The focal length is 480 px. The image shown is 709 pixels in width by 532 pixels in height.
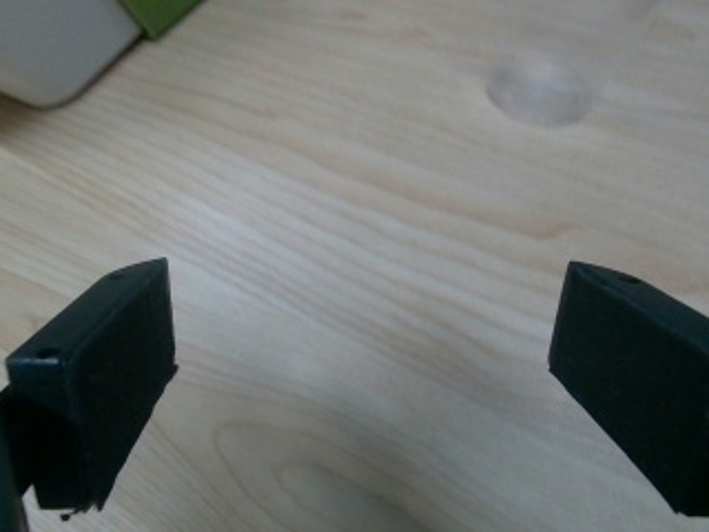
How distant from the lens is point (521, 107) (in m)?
0.223

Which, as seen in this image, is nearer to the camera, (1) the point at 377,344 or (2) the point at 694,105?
(1) the point at 377,344

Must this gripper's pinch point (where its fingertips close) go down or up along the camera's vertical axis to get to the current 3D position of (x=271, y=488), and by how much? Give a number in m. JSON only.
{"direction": "down", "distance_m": 0.054}

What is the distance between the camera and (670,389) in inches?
2.88

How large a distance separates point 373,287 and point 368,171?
0.184ft

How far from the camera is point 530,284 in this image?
0.577 feet

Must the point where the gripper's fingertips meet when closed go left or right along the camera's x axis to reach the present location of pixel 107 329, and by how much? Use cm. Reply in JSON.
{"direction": "left", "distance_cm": 3.6}

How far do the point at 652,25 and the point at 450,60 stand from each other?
0.392ft

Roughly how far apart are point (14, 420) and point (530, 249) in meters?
0.169

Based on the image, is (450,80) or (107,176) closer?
(107,176)

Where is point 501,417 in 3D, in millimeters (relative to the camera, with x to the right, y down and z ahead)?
(44, 46, 149)

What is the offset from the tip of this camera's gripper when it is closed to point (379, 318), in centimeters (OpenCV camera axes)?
(0.9, 0.9, 5.2)

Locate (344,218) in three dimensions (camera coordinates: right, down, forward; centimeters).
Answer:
(-0.4, -1.8, 18.7)

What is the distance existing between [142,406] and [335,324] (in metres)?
0.088

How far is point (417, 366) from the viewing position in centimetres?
15.6

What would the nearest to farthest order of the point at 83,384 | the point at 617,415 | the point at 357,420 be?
the point at 83,384
the point at 617,415
the point at 357,420

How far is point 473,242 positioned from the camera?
0.185m

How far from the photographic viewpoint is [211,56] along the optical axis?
242mm

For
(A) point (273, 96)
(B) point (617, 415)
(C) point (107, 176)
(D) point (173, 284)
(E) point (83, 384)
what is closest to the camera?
(E) point (83, 384)

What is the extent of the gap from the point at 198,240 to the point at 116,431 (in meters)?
0.115

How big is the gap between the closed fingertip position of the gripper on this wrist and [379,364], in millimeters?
49

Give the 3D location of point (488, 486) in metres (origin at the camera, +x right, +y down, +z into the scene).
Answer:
(0.037, 0.062, 0.138)

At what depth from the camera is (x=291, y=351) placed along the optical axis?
15.6 cm

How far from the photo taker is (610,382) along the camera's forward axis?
0.084 m

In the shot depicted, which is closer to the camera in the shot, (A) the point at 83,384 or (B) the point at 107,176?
(A) the point at 83,384

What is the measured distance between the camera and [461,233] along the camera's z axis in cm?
18.7

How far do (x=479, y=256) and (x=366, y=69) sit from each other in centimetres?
11.8
